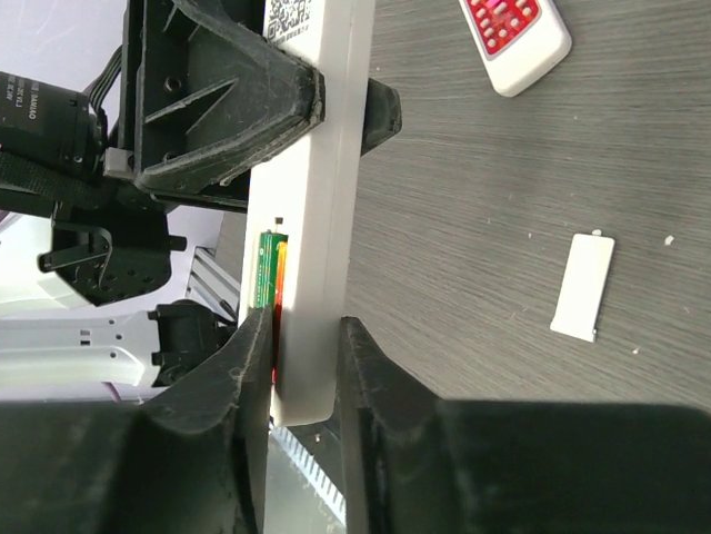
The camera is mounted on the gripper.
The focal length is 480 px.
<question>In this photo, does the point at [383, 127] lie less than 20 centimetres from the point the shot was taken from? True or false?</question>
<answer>True</answer>
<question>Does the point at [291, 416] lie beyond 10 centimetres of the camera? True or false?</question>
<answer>True</answer>
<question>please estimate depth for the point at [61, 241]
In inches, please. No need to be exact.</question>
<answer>Approx. 11 inches</answer>
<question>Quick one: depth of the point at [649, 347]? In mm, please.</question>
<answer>Approx. 271 millimetres</answer>
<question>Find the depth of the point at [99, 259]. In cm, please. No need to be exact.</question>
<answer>Approx. 28 centimetres</answer>
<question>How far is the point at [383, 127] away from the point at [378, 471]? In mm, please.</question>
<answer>Approx. 100 millimetres</answer>
